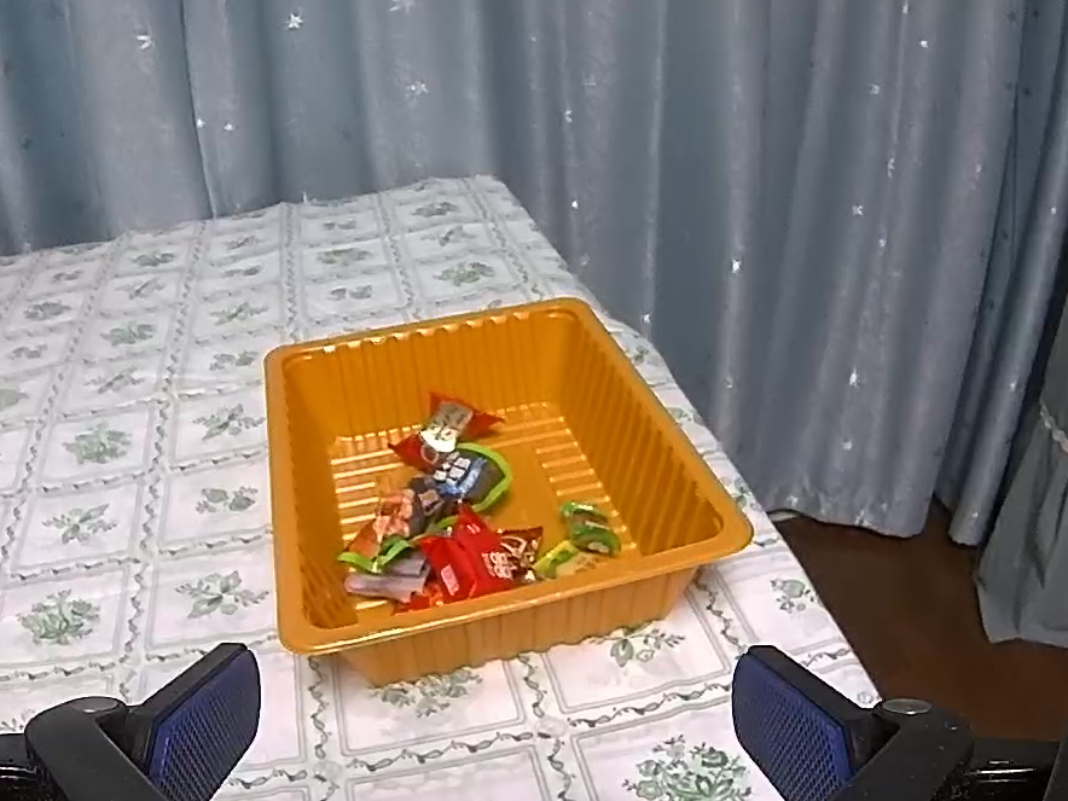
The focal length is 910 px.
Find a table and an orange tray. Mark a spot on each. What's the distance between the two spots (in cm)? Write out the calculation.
Table: pixel (15, 523), depth ≈ 54.0 cm
Orange tray: pixel (306, 573), depth ≈ 40.8 cm
Difference across the image ≈ 23.2 cm
Depth difference = 54.0 - 40.8 = 13.2 cm
Total distance = √(difference across the image² + depth difference²) = √(23.2² + 13.2²) = 26.7 cm
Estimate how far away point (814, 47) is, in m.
1.08
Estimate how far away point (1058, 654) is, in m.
1.32
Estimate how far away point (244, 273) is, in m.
0.83
